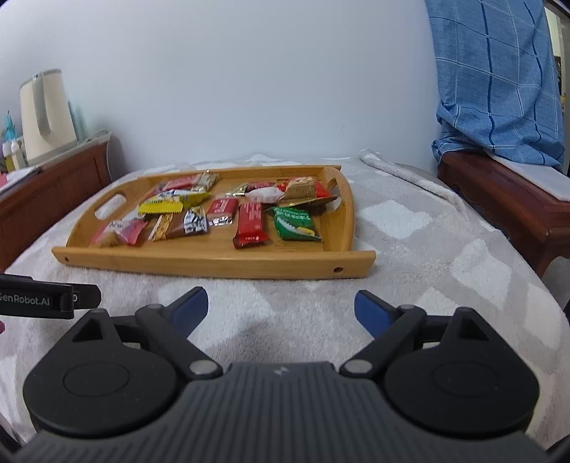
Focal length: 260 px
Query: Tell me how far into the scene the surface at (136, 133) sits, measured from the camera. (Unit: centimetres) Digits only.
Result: 68.7
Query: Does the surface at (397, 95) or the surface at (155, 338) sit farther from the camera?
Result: surface at (397, 95)
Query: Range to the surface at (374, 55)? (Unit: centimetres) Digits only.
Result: 52.6
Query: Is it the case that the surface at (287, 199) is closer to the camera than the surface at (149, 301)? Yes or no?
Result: no
